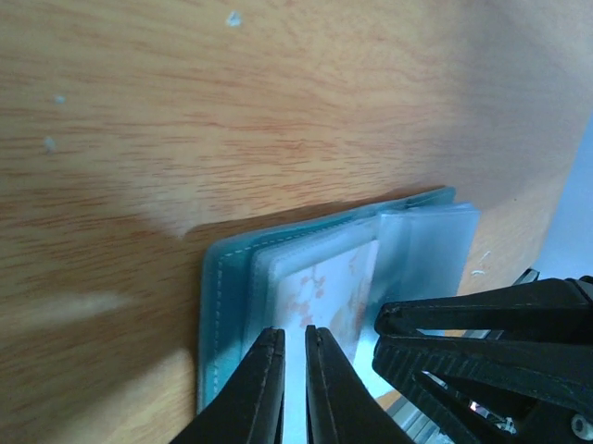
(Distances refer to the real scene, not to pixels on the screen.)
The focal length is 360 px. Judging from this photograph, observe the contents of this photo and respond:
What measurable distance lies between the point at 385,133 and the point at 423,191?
0.053 metres

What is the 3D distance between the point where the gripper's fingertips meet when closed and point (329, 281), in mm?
30

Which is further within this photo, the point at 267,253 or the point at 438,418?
the point at 438,418

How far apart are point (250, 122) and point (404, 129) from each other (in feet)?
0.256

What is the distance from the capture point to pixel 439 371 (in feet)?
0.410

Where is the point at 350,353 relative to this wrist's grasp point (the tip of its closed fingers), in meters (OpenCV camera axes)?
(0.023, 0.021, 0.053)

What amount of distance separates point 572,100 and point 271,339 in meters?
0.451

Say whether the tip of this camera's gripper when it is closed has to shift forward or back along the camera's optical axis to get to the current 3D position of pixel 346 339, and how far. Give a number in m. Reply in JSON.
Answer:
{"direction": "forward", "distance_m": 0.045}

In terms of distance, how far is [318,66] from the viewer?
3.86 inches

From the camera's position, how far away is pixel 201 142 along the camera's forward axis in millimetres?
79

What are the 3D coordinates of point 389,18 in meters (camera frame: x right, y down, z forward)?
(0.031, -0.064, 0.114)

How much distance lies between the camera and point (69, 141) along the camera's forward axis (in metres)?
0.061

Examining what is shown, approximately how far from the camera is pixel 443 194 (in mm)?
187

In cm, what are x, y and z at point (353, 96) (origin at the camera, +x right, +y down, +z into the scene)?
(1.9, -3.8, 11.3)

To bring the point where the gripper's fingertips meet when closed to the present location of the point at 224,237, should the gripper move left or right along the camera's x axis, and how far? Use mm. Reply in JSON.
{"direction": "left", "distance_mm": 18}

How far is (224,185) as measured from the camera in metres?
0.088

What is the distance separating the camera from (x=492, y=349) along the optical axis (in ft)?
0.392

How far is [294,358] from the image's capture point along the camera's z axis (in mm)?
118

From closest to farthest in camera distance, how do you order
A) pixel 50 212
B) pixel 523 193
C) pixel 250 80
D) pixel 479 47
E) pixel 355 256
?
1. pixel 50 212
2. pixel 250 80
3. pixel 355 256
4. pixel 479 47
5. pixel 523 193

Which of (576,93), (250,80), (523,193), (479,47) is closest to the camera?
(250,80)

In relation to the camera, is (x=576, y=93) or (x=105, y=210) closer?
(x=105, y=210)

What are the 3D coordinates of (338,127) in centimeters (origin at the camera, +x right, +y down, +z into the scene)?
(1.4, -2.9, 11.2)

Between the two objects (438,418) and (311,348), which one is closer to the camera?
(311,348)

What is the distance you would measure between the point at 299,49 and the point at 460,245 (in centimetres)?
12.3

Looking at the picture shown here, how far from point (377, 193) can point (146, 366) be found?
9.9 cm

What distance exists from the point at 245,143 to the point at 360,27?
0.052m

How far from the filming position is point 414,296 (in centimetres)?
16.6
